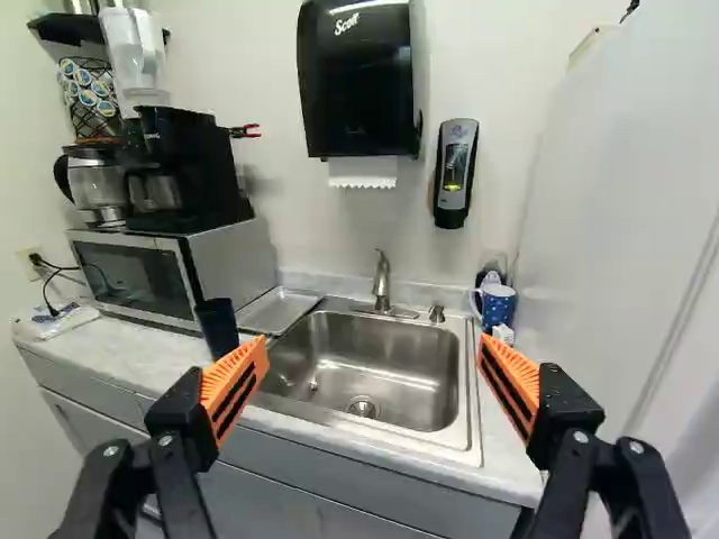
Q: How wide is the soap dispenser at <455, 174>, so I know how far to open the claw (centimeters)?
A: 10.3 cm
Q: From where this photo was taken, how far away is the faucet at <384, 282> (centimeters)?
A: 90.3 cm
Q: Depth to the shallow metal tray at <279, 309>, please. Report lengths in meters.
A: 0.987 m
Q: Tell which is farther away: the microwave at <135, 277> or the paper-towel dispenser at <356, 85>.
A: the microwave
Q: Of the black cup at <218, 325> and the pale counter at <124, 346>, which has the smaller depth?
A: the black cup
